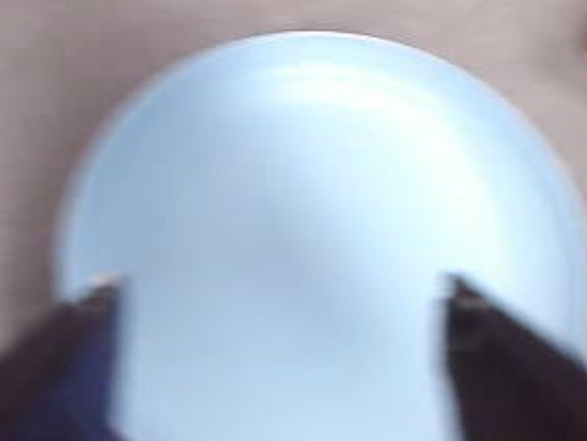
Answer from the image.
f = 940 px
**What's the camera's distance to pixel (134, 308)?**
about 0.377 metres

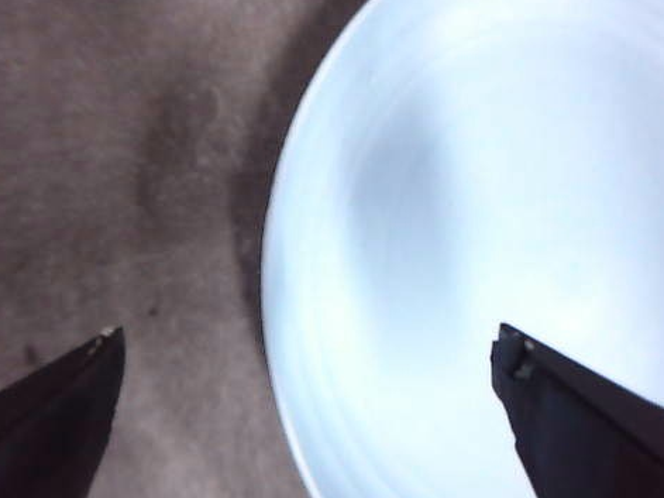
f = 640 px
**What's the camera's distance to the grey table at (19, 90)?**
about 0.154 metres

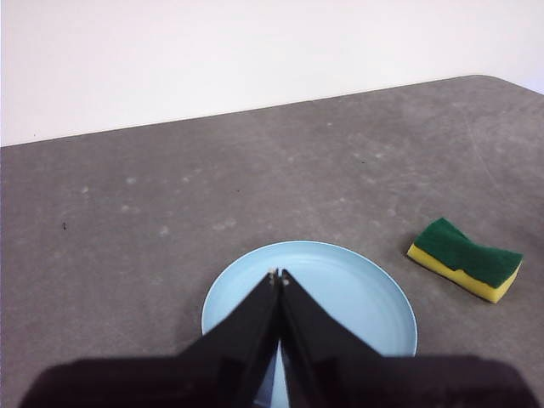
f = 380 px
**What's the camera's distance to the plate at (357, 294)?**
about 0.415 metres

